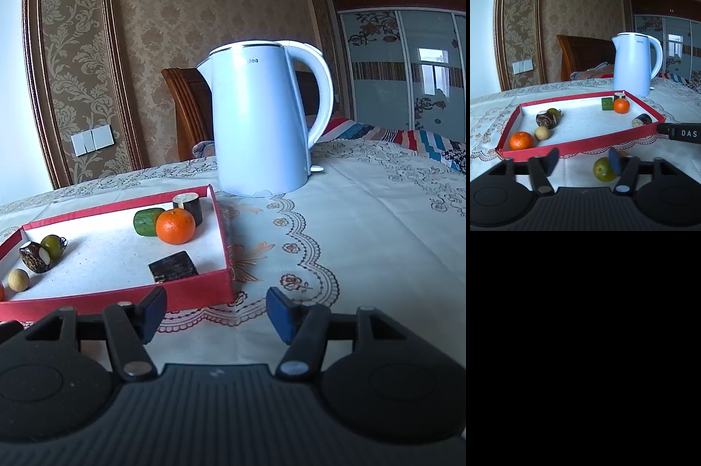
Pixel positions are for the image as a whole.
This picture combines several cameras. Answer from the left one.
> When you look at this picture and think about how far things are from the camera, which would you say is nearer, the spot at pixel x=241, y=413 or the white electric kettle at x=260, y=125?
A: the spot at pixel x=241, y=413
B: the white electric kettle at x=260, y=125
A: the spot at pixel x=241, y=413
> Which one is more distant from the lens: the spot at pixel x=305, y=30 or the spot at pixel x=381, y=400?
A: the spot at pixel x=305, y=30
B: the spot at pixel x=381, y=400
A: the spot at pixel x=305, y=30
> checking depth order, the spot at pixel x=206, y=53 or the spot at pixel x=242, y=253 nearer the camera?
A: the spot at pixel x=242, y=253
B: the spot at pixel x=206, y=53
A: the spot at pixel x=242, y=253
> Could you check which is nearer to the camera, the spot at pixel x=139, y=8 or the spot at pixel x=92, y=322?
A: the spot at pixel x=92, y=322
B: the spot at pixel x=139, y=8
A: the spot at pixel x=92, y=322
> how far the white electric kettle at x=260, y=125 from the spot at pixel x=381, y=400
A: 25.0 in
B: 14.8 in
B: 14.8 in
